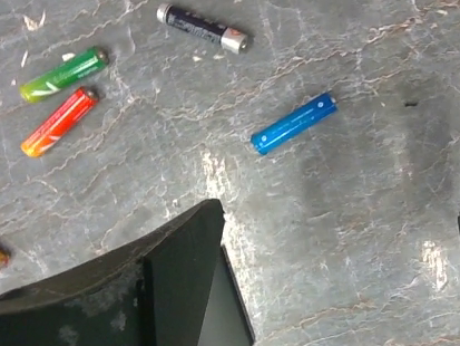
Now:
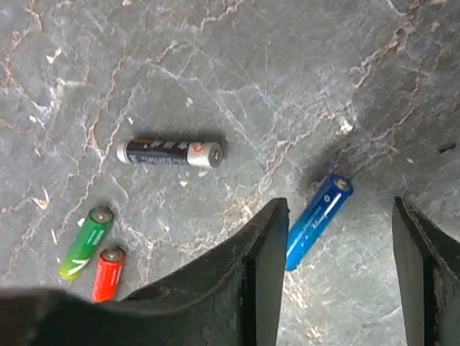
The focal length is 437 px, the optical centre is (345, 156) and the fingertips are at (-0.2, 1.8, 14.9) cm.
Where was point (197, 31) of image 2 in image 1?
out of view
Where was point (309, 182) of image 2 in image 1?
[303, 94]
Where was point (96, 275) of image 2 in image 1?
[64, 104]
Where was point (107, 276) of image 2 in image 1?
[75, 109]
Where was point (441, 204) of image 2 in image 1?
[391, 142]
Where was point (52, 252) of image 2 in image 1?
[12, 73]
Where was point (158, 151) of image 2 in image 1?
[198, 21]
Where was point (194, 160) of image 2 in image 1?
[228, 40]
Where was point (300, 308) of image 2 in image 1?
[246, 193]
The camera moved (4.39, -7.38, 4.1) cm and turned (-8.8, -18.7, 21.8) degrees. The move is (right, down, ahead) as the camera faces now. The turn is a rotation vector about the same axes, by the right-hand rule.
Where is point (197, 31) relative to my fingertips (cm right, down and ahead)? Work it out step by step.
Match in image 1: out of view, so can't triangulate
Estimated depth: about 15.5 cm
Right of the camera = (x - centre x) * depth / focal length = (197 - 345) * 15.5 / 437 = -5.2 cm
Down from the camera = (y - centre y) * depth / focal length = (31 - 156) * 15.5 / 437 = -4.4 cm
Offset = (right, down, depth) - fingertips = (-5.2, -4.4, 15.5) - (-0.2, 1.8, 14.9) = (-5.0, -6.2, 0.6) cm
Is that point where the fingertips would close? no
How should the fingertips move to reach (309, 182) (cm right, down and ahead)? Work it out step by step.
Match in image 1: (303, 94)
Lens distortion: small
With the camera's turn undone = (303, 94) rotated by (8.8, 18.7, -21.8) degrees = (411, 17)
Disparity in y = 17 - 182 = -165 px
Pixels from centre = 17 - 156 = -139 px
Depth = (focal length * move down - pixels from centre * move ahead) / disparity = (437 * (-7.38) - (-139) * 4.1) / (-165) = (-3225.06 - (-569.9)) / (-165) = -2655.16 / (-165) = 16.1 cm
Right of the camera = (x - centre x) * depth / focal length = (309 - 345) * 16.1 / 437 = -1.3 cm
Down from the camera = (y - centre y) * depth / focal length = (182 - 156) * 16.1 / 437 = 1.0 cm
Offset = (right, down, depth) - fingertips = (-1.3, 1.0, 16.1) - (-0.2, 1.8, 14.9) = (-1.1, -0.8, 1.2) cm
Is that point where the fingertips would close? maybe
